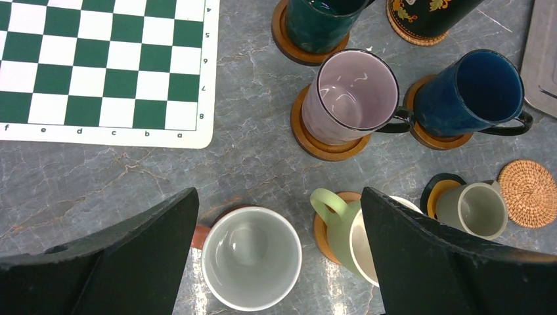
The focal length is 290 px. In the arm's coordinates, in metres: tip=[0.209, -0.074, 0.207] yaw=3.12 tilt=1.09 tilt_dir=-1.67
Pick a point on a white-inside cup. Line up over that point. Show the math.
White-inside cup: pixel (251, 266)
Going straight down, the gripper lands at: (257, 207)
Error right in the picture ≈ -0.008 m
Error up in the picture ≈ -0.066 m
Picture right, in the arm's axes = (cos(yaw), sin(yaw)) = (cos(3.12), sin(3.12)) = (-1.000, 0.022)
Picture up, in the arm's axes = (-sin(yaw), cos(yaw)) = (-0.022, -1.000)
Move = error right × picture right + error up × picture up = -0.008 × (-1.000, 0.022) + (-0.066) × (-0.022, -1.000) = (0.009, 0.066) m
Goal = tip + move = (0.209, -0.074) + (0.009, 0.066) = (0.218, -0.008) m
Length of the move = √(0.009² + 0.066²) = 0.067 m
Lined up to begin with (within 0.02 m)? 0.067 ≥ 0.02, so no
